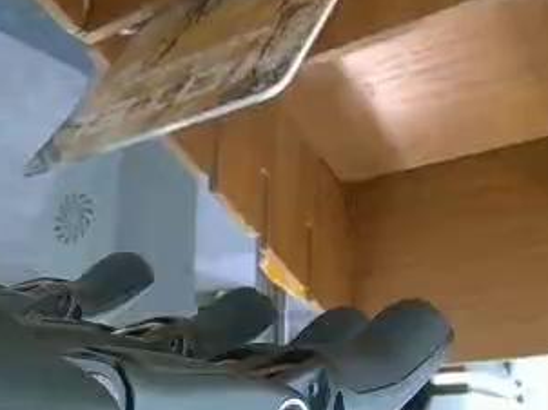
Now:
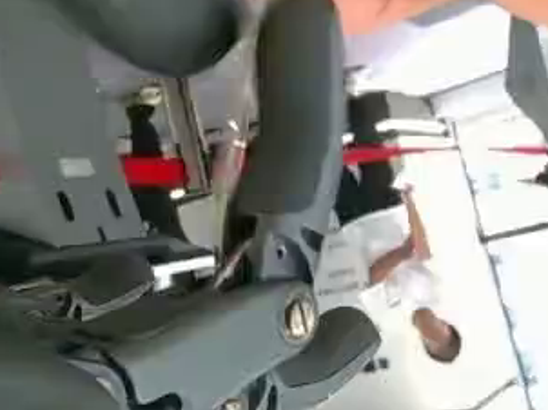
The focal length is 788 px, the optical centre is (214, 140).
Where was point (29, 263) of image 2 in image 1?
out of view
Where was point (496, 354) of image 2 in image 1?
out of view
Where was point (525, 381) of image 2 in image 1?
out of view
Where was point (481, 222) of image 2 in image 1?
out of view
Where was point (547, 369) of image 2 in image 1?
out of view
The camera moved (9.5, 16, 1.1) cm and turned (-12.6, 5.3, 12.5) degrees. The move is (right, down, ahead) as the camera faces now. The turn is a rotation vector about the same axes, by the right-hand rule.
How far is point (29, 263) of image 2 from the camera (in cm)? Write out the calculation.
In image 1: out of view, so can't triangulate
Estimated depth: about 106.7 cm
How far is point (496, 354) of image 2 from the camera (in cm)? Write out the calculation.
In image 1: out of view, so can't triangulate
Estimated depth: about 544.8 cm
